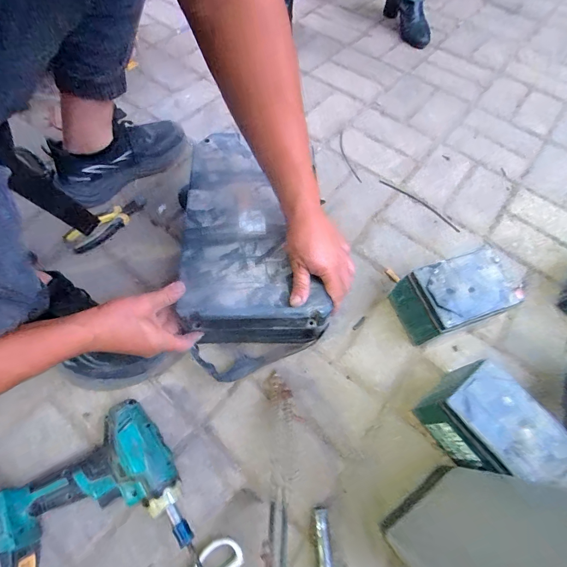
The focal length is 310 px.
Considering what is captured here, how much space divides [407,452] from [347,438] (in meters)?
0.086

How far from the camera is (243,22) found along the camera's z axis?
26.0cm

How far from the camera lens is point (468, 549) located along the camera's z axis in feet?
0.991

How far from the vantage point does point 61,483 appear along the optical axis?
0.367m

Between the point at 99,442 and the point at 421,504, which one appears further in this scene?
the point at 99,442

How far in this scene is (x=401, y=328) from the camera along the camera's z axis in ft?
1.736

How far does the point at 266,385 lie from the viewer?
47.5cm

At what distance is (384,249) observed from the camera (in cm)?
59.3

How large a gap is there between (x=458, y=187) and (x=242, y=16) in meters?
0.598

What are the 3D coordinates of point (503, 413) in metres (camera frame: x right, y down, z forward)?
(0.272, 0.161, 0.383)

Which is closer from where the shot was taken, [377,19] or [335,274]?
[335,274]

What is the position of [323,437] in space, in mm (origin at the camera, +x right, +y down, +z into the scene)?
(59, 225, 451)

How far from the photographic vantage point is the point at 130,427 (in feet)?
1.283

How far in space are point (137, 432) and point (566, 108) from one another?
125.0cm

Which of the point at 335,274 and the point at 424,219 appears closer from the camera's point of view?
the point at 335,274

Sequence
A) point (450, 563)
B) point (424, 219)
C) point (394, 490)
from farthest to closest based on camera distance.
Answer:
point (424, 219) → point (394, 490) → point (450, 563)

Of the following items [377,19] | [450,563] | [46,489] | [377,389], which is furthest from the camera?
[377,19]

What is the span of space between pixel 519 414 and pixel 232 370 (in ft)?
1.232

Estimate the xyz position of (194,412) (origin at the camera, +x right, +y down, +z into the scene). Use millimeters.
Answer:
(-130, 188, 453)

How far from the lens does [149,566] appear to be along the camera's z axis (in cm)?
37.3

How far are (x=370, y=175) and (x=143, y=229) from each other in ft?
1.610

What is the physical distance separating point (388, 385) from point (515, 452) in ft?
0.549

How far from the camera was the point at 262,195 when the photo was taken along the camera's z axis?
0.489m
